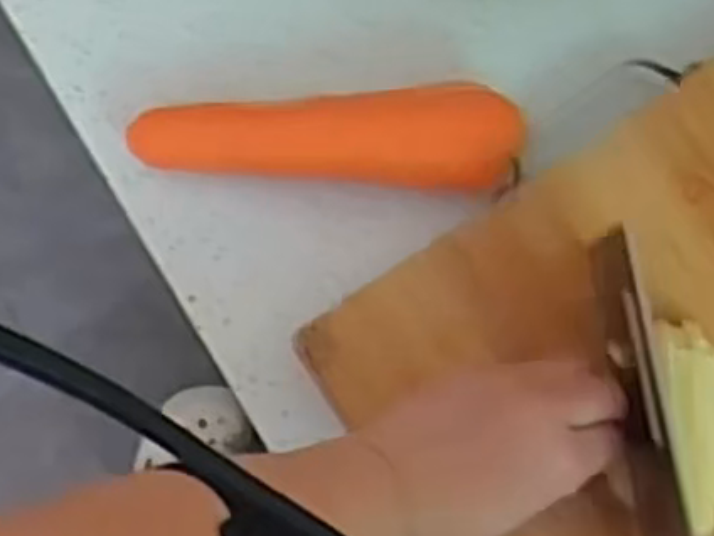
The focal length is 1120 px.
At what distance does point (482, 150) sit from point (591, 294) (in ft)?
0.269

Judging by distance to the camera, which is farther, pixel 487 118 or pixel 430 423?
pixel 487 118

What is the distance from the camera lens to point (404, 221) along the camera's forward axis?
539 mm

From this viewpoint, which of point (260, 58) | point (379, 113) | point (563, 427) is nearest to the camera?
point (563, 427)

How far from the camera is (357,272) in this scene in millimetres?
540

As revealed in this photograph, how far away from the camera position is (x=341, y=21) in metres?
0.558

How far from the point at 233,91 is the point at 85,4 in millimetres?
84

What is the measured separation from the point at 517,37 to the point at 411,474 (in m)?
0.233

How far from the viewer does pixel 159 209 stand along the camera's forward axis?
53.3 centimetres

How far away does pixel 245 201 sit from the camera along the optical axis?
1.755 ft

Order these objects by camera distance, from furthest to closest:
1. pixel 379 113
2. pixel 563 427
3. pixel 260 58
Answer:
pixel 260 58, pixel 379 113, pixel 563 427

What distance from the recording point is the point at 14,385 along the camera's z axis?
1213 millimetres

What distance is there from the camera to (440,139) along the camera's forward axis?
0.503 metres

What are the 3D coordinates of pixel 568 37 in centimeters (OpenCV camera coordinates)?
(10.5, -11.4, 56.5)

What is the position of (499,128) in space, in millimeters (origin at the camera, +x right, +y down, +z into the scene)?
(63, -62, 507)

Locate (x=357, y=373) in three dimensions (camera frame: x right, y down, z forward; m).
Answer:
(0.000, 0.047, 0.503)

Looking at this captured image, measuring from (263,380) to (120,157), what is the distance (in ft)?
0.417

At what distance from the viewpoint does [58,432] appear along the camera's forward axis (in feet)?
4.076

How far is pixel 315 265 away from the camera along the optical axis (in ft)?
1.767

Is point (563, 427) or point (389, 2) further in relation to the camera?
point (389, 2)

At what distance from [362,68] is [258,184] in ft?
0.270

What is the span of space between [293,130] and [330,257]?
68 mm

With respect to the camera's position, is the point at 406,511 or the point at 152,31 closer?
the point at 406,511
